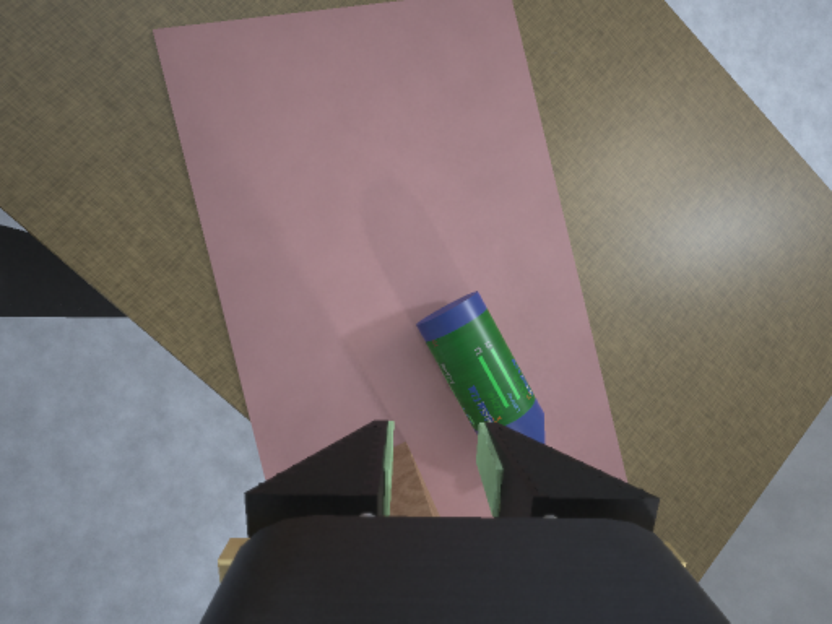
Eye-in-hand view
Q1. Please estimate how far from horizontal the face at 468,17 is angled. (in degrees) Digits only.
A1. 0

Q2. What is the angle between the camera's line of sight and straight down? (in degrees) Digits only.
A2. 8

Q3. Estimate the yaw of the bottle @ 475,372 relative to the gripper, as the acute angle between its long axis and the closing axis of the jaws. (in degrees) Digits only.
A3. 59

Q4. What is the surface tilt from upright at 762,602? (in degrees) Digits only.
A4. 0

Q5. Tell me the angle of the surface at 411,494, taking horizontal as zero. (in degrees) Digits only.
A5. 90

